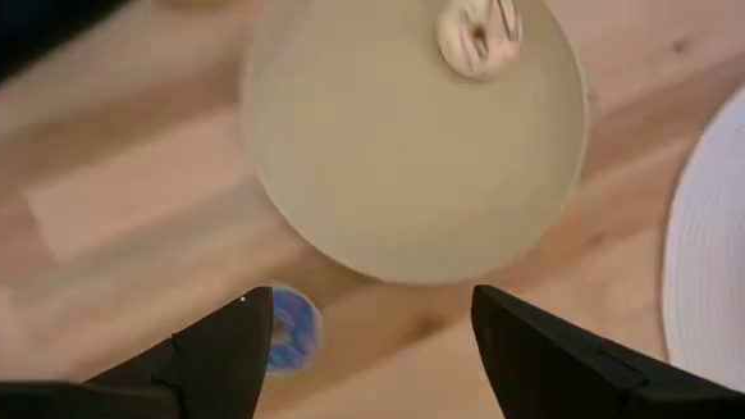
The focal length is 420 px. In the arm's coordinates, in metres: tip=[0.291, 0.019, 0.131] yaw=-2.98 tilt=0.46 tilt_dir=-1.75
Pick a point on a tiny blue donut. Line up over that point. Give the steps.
Tiny blue donut: at (297, 315)
Spot straight below the gripper: (318, 285)
Offset right in the image ~ -0.013 m
Offset up in the image ~ -0.016 m
Image right, in the arm's axes = (cos(yaw), sin(yaw)) = (cos(-2.98), sin(-2.98)) = (-0.987, -0.161)
Image up, in the arm's axes = (-sin(yaw), cos(yaw)) = (0.161, -0.987)
Move = offset right * image right + offset up * image up = -0.013 * (-0.987, -0.161) + (-0.016) * (0.161, -0.987) = (0.010, 0.018) m
Target = tip + move = (0.291, 0.019) + (0.010, 0.018) = (0.301, 0.037) m
Length of the move = sqrt(0.010**2 + 0.018**2) = 0.021 m
Lined up to begin with (within 0.02 m)? 0.021 >= 0.02, so no
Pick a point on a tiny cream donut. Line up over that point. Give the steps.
Tiny cream donut: at (479, 23)
Spot straight below the gripper: (318, 285)
Offset right in the image ~ 0.091 m
Offset up in the image ~ 0.151 m
Image right, in the arm's axes = (cos(yaw), sin(yaw)) = (cos(-2.98), sin(-2.98)) = (-0.987, -0.161)
Image up, in the arm's axes = (-sin(yaw), cos(yaw)) = (0.161, -0.987)
Move = offset right * image right + offset up * image up = 0.091 * (-0.987, -0.161) + 0.151 * (0.161, -0.987) = (-0.066, -0.164) m
Target = tip + move = (0.291, 0.019) + (-0.066, -0.164) = (0.225, -0.145) m
Length of the move = sqrt((-0.066)**2 + (-0.164)**2) = 0.177 m
Lined up to begin with (within 0.02 m)? 0.177 >= 0.02, so no
